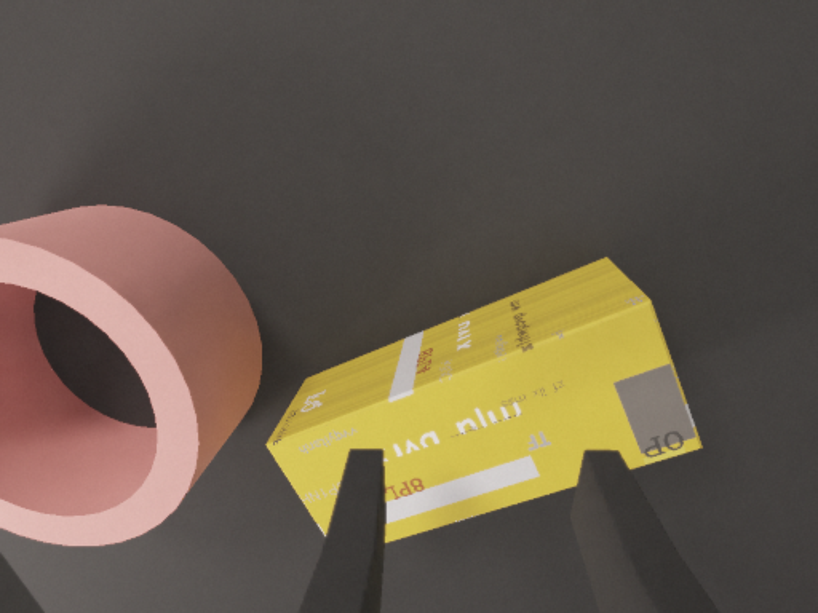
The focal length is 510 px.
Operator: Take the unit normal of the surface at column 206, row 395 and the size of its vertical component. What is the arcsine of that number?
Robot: Approx. 0°
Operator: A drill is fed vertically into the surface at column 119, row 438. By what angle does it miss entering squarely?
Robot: Approx. 90°
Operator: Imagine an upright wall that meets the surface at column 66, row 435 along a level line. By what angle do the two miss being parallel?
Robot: Approx. 0°
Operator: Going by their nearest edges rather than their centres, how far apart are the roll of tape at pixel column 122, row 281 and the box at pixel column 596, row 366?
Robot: Approx. 1.7 centimeters
